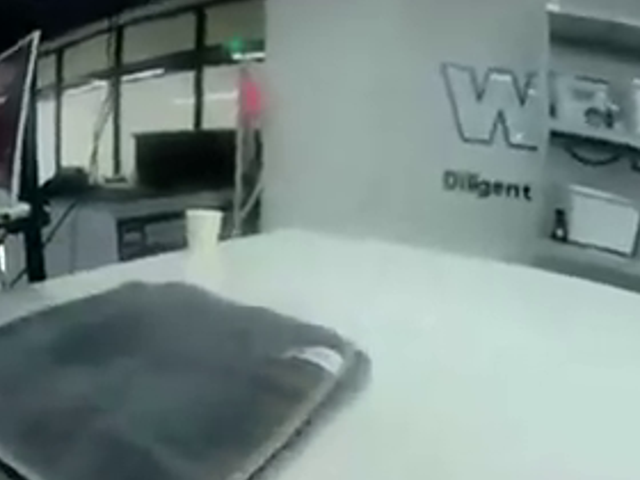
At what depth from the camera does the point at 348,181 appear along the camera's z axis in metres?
2.95

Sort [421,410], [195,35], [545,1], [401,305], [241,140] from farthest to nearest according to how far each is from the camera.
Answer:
[195,35]
[241,140]
[545,1]
[401,305]
[421,410]

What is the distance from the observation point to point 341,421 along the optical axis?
34.8cm

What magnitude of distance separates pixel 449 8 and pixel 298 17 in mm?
938

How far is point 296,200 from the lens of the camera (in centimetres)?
305.2

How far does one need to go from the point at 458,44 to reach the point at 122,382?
2819mm

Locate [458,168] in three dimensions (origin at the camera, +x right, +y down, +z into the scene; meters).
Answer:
(0.815, -0.436, 2.748)

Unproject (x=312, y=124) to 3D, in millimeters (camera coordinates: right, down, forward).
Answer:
(-31, -719, 2964)

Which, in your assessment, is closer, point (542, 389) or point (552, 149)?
point (542, 389)

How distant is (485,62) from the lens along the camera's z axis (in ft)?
8.54

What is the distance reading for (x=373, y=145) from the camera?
2.88 meters

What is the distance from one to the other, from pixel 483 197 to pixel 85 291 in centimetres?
246.2

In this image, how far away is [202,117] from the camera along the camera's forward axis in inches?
151.38

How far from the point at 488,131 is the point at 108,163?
3.40 metres

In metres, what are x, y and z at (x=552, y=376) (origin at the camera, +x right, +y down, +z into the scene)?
(0.257, 0.132, 0.468)

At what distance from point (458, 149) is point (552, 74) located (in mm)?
746

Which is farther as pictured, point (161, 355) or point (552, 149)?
point (552, 149)

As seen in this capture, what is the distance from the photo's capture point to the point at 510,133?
260.0 centimetres

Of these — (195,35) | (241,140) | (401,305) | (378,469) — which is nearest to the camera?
(378,469)

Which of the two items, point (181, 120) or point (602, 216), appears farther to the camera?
point (181, 120)

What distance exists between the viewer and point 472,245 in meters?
2.76

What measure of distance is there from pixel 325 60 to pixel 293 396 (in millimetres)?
2815

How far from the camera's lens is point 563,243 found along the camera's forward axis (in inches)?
83.82
